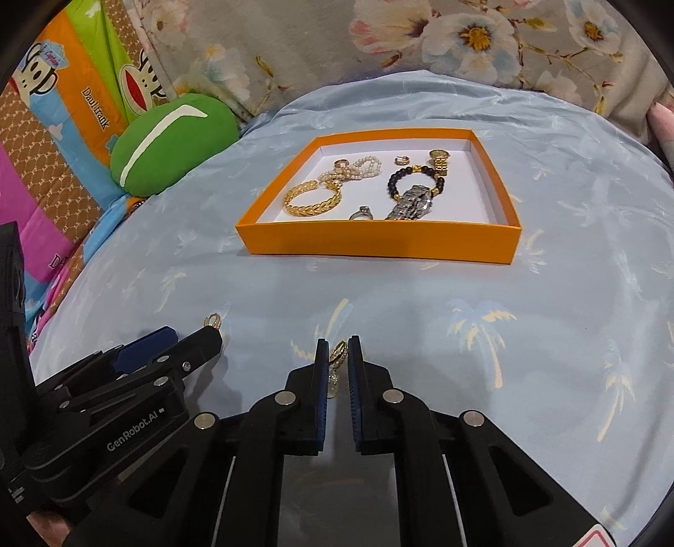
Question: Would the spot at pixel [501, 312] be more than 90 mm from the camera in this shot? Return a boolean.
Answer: True

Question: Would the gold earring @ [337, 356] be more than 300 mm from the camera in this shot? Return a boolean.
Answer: False

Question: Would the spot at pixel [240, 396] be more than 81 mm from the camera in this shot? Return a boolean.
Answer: True

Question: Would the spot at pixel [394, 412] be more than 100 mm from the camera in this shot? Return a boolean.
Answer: False

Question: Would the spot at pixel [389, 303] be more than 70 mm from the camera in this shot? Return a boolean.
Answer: True

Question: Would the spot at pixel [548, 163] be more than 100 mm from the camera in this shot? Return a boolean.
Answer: True

